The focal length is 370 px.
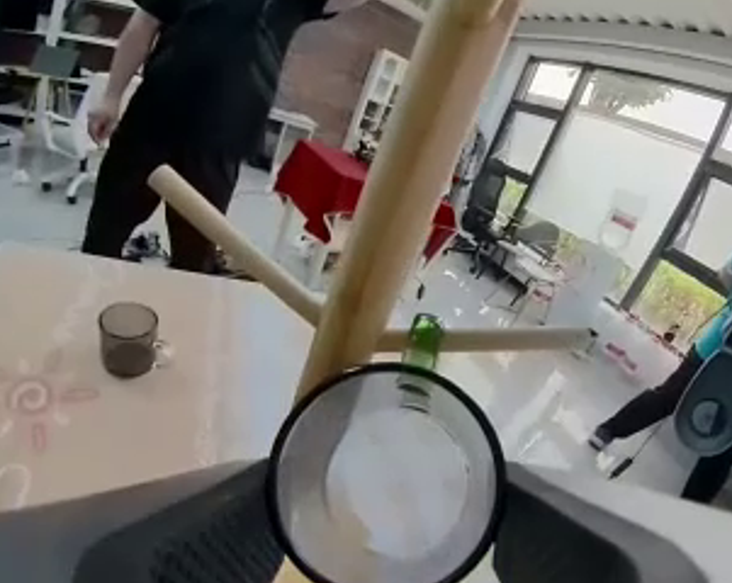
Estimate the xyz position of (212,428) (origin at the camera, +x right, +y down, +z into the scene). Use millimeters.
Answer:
(-137, 121, 307)

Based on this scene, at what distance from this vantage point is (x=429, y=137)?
8.1 cm

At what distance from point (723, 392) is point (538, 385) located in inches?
43.48

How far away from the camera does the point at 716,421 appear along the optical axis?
1.076m

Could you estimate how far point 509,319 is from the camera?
2.865m

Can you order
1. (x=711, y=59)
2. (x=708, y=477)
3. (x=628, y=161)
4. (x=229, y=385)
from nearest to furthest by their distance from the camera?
(x=229, y=385), (x=708, y=477), (x=711, y=59), (x=628, y=161)

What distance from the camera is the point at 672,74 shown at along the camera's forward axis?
93.22 inches

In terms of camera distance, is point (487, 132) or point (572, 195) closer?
point (572, 195)

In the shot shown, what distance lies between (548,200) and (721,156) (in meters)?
1.733

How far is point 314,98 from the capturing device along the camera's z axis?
429.6 cm

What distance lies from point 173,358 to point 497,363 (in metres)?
2.119

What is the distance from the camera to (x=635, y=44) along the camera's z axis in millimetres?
2451

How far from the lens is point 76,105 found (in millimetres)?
2196

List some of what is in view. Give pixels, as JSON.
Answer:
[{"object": "clear round glass cup", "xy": [383, 487]}]

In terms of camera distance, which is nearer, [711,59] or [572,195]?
[711,59]

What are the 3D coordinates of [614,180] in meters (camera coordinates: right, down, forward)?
(2.335, -1.064, 2.967)

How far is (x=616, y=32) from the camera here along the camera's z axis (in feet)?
8.515

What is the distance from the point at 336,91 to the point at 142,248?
3471mm
